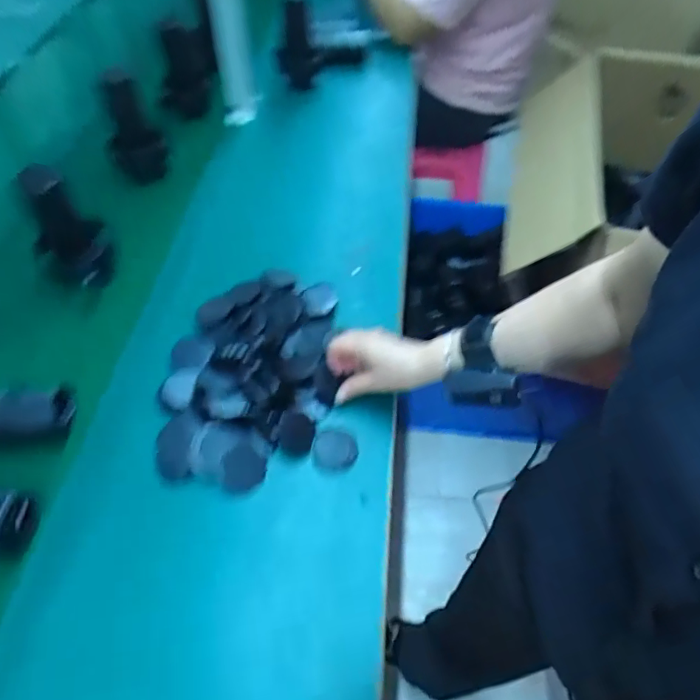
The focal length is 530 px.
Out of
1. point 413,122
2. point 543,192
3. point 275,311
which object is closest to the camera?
point 275,311

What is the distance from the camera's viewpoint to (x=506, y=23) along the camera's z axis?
4.580 feet

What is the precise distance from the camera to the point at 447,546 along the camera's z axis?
1.249 m

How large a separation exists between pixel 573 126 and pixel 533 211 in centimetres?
21.1

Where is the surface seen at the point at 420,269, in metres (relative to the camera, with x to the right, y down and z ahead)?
(0.196, -0.224, 1.460)

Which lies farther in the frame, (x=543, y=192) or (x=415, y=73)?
(x=415, y=73)

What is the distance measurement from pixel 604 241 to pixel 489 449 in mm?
753

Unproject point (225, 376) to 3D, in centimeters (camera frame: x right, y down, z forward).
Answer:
(-13.9, 2.9, 58.7)

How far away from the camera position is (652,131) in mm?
1336

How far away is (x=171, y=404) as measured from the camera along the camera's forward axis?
2.010 ft

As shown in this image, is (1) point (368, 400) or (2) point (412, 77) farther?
(2) point (412, 77)

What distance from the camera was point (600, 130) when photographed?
1.239 meters

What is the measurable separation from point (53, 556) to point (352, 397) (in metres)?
0.343

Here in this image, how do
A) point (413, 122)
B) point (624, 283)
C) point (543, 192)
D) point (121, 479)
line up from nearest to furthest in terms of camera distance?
1. point (624, 283)
2. point (121, 479)
3. point (543, 192)
4. point (413, 122)

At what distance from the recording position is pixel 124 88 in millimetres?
827

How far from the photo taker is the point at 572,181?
1227 millimetres

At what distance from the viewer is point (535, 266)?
2.924ft

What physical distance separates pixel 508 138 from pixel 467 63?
0.288 meters

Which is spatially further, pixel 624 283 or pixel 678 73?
pixel 678 73

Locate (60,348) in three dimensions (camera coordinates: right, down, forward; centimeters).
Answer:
(-92.6, -0.4, 168.1)

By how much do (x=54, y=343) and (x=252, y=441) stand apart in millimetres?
1379

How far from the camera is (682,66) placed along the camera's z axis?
51.93 inches

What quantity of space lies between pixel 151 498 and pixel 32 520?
11.2 centimetres
